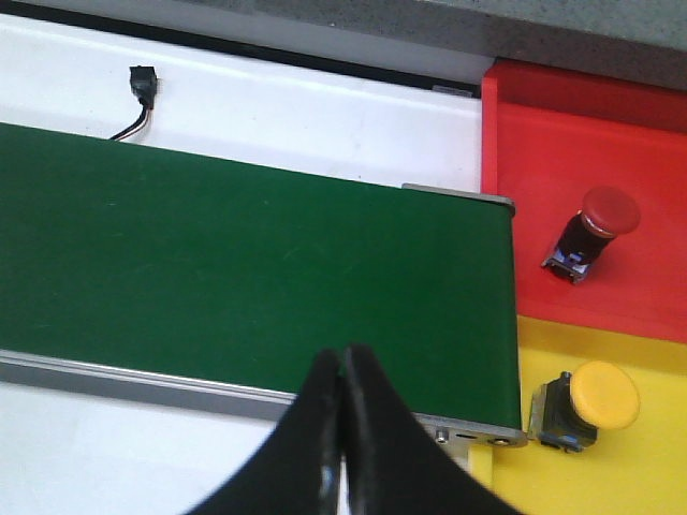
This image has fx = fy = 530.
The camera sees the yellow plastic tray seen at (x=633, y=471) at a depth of 0.343 m.
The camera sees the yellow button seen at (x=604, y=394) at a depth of 0.293 m.
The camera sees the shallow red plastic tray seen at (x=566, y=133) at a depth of 0.499 m.
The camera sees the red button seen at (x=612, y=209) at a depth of 0.360 m.
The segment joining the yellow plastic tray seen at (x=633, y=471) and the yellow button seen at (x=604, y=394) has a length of 0.093 m.
